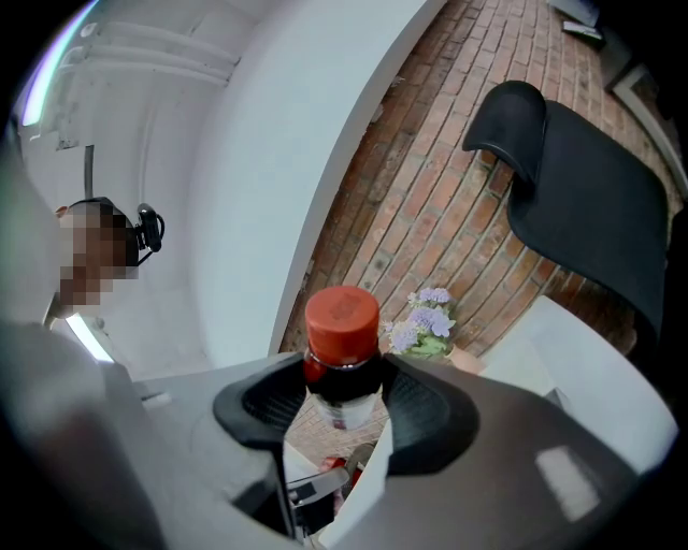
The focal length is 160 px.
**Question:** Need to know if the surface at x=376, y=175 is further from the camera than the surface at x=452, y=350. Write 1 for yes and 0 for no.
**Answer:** 1

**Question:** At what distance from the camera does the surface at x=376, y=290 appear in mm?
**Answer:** 542 millimeters

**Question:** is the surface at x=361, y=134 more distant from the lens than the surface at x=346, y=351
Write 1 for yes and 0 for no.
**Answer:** 1

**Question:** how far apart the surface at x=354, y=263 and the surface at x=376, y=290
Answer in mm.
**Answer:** 122 millimeters

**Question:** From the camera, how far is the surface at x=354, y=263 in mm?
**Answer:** 565 millimeters

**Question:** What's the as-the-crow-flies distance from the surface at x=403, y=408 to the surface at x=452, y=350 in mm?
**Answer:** 442 millimeters

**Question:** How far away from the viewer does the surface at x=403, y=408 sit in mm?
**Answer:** 66 millimeters

